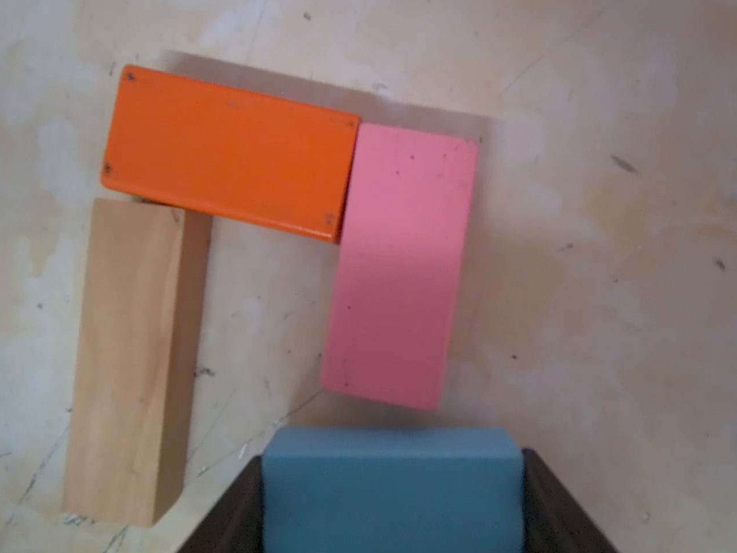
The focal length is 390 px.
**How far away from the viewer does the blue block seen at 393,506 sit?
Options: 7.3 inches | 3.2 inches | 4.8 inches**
3.2 inches

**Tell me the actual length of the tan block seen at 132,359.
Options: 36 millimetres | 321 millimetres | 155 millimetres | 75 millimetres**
75 millimetres

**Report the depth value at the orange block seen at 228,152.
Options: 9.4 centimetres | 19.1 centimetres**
9.4 centimetres

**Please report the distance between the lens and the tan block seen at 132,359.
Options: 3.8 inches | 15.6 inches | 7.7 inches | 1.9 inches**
3.8 inches

